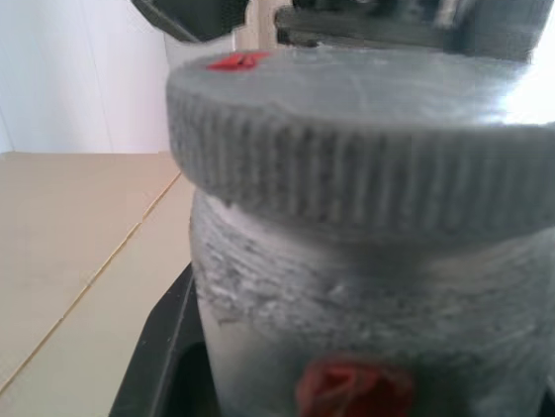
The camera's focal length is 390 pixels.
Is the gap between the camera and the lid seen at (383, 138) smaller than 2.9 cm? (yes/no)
no

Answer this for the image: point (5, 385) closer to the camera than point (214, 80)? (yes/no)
no

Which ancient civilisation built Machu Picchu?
The Inca

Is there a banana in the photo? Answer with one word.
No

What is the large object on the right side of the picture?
It is a worn grey cylindrical object with a ridged cap on top.

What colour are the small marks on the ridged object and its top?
They are red.

